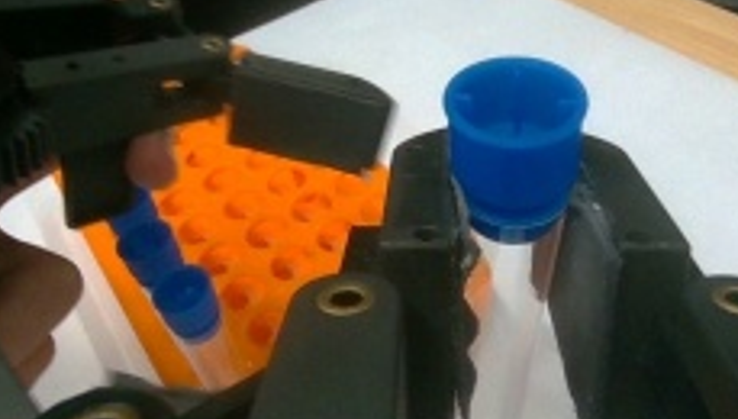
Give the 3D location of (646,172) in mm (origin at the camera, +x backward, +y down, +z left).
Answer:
(-360, -19, -148)

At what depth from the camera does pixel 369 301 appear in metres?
0.068

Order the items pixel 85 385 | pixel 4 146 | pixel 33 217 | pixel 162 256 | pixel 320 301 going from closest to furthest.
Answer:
pixel 320 301 < pixel 4 146 < pixel 162 256 < pixel 85 385 < pixel 33 217

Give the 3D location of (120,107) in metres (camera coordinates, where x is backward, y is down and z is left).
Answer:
(-0.163, -0.023, 0.056)

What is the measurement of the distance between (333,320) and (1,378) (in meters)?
0.064

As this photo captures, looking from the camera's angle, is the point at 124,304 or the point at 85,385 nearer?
the point at 124,304

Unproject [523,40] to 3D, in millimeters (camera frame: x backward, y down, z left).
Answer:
(-466, -116, -107)

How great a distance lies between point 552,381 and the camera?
0.288 metres

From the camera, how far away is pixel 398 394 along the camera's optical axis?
0.057 metres

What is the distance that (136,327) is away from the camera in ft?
0.922

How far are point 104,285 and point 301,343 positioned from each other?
32.4cm

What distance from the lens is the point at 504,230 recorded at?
7.8 centimetres

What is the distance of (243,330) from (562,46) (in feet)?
0.969

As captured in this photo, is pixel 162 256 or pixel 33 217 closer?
pixel 162 256

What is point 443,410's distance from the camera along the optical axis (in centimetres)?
8.3

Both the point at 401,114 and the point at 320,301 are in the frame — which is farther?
the point at 401,114

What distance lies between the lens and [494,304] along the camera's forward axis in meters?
0.086

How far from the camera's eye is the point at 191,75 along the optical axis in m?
0.168

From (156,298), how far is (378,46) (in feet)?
1.067

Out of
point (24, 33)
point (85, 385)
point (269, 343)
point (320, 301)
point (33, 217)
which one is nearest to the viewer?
point (320, 301)

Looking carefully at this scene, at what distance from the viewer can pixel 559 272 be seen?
0.089 meters

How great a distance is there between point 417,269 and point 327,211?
243 mm

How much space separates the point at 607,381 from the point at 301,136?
0.119 m
